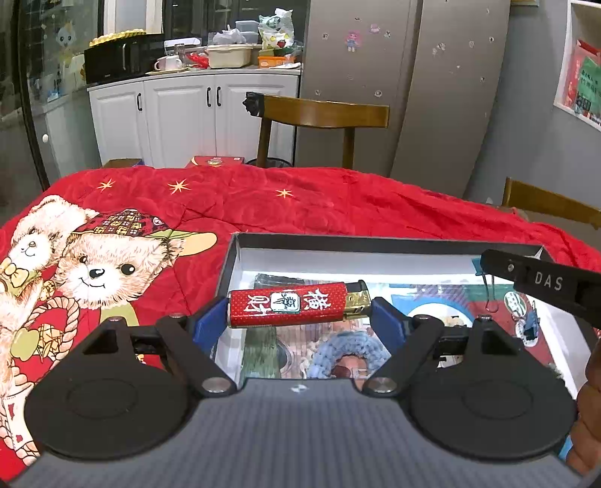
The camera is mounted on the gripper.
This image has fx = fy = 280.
Is the point at (124, 149) out past 4000 mm from the camera? no
Check whether the distance from the camera to the point at (105, 68) is below 2300 mm. yes
which is nearer, the point at (457, 153) or the point at (284, 163) the point at (457, 153)
In the actual world, the point at (86, 244) is how far from the point at (198, 186)? In millimetres, please. Roughly is fine. roughly 159 mm
What's the distance from my viewpoint to the point at (86, 244)? In millimetres, please. Roughly is fine. roughly 241 mm
I want to know how far the point at (198, 186) is from the camera. In millimetres, please. Roughly is fine. roughly 339 mm
dist the point at (124, 149) to the point at (105, 68)? In millimetres, please. Roughly is fine. roughly 589 mm
